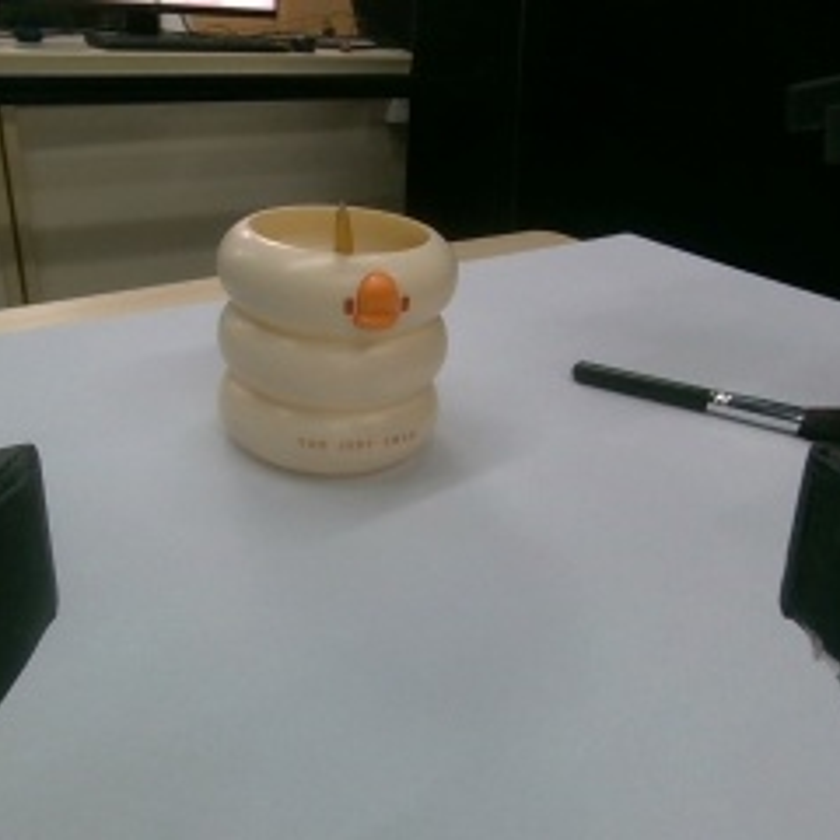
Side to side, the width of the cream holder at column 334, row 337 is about 9.7 centimetres.
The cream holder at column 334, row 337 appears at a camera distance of 29.8 centimetres.
